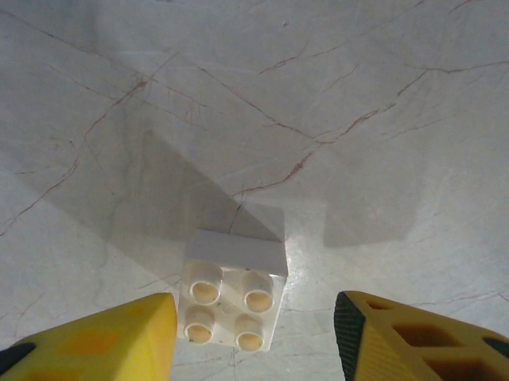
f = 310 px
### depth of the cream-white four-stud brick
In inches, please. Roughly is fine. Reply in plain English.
The cream-white four-stud brick sits about 4 in away.

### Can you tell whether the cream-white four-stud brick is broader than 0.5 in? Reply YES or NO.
YES

